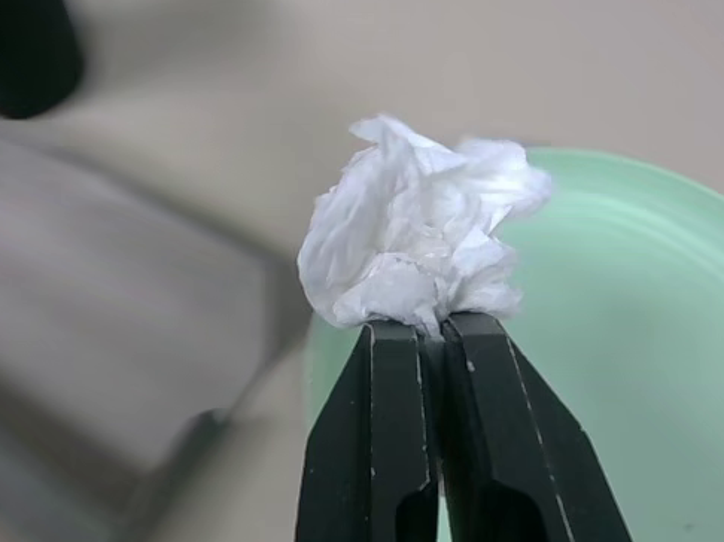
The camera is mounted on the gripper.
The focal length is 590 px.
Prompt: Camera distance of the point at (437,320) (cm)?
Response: roughly 9.3 centimetres

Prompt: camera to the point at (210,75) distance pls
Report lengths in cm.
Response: roughly 28.8 centimetres

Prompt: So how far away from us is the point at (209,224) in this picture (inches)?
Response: roughly 9.5 inches

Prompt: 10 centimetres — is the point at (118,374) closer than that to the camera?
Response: nope

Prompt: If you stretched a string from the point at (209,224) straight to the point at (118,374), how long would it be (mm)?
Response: roughly 70 millimetres

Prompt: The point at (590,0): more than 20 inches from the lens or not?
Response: nope

